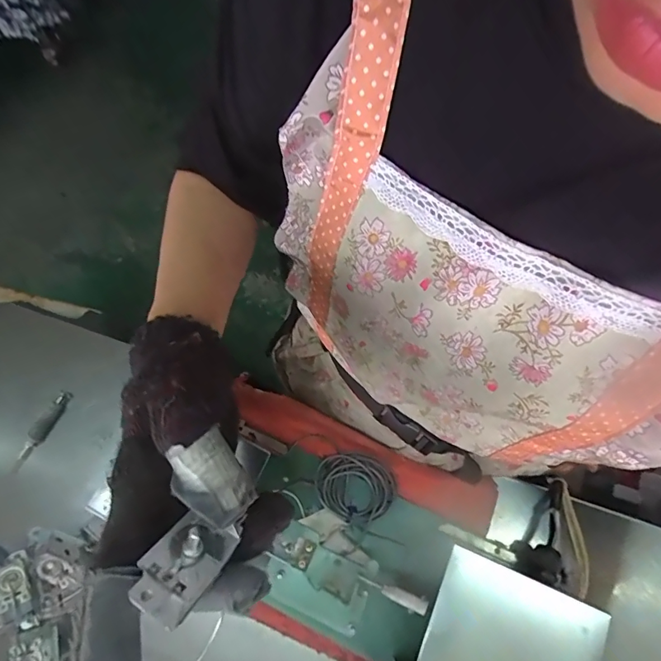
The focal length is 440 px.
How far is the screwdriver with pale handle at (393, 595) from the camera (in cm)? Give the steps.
Edges: (359, 578), (428, 607)
Physical size ≈ 6.3 cm
Size in the image = √((428 - 359)² + (607 - 578)²) = 75 px
Distance from the camera = focal length · physical size / size in the image = 440 · 6.3 / 75 = 37.0 cm
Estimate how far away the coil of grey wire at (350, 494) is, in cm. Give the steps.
Edges: (317, 488), (396, 488)
Physical size ≈ 8.0 cm
Size in the image = 396 - 317 = 79 px
Distance from the camera = focal length · physical size / size in the image = 440 · 8.0 / 79 = 44.6 cm
